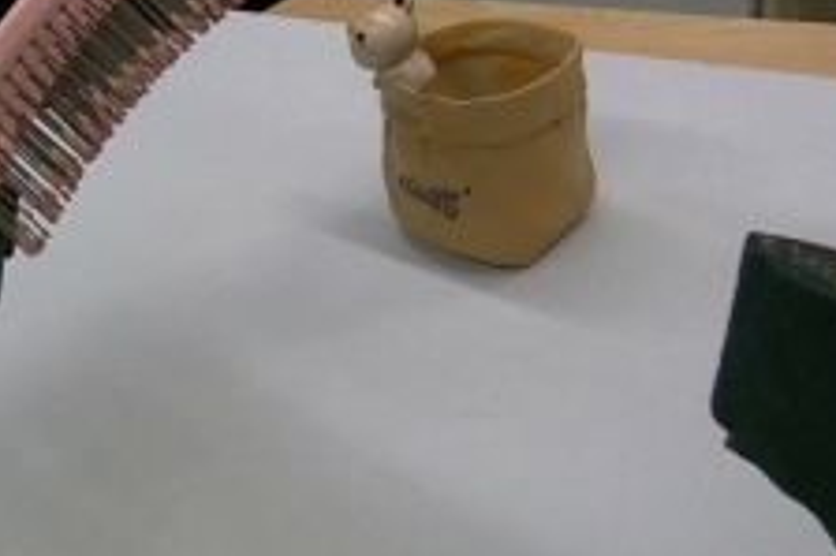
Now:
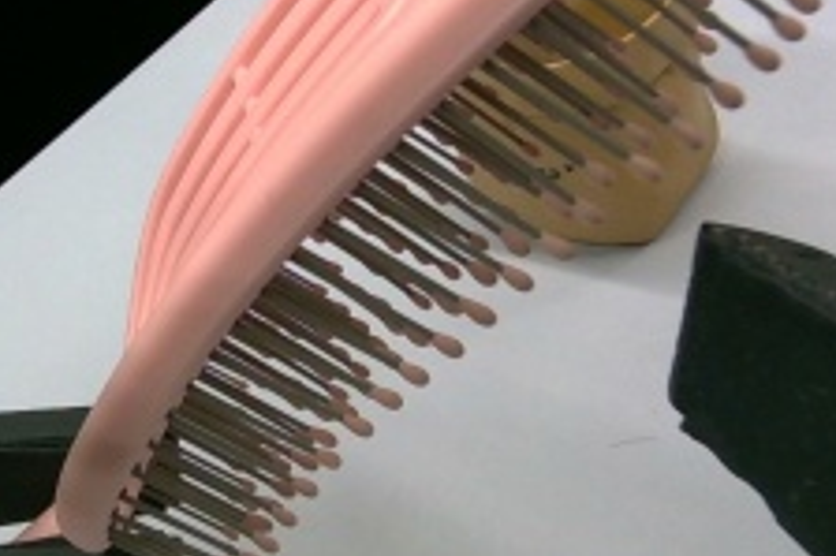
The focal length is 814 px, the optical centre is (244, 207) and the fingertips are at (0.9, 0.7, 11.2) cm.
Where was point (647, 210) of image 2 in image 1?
[524, 236]
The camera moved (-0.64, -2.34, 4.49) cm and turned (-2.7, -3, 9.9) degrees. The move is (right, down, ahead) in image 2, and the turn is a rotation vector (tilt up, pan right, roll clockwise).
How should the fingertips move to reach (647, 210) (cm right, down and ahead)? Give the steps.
Match in image 1: (524, 236)
Lens distortion: small
Corrected for the turn = (524, 236) rotated by (2.7, 3, -9.9) degrees = (570, 145)
Parallax in x = 570 − 647 = -77 px
Pixels from centre = 570 − 244 = 326 px
Depth = (focal length × move right − pixels from centre × move ahead) / parallax = (814 × (-0.64) − 326 × 4.49) / (-77) = (-520.96 − 1463.74) / (-77) = -1984.7 / (-77) = 25.8 cm
Right of the camera = (x − centre x) × depth / focal length = (647 − 244) × 25.8 / 814 = 12.8 cm
Down from the camera = (y − centre y) × depth / focal length = (210 − 207) × 25.8 / 814 = 0.1 cm
Offset = (right, down, depth) − fingertips = (12.8, 0.1, 25.8) − (0.9, 0.7, 11.2) = (11.9, -0.6, 14.6) cm
Between the fingers? no
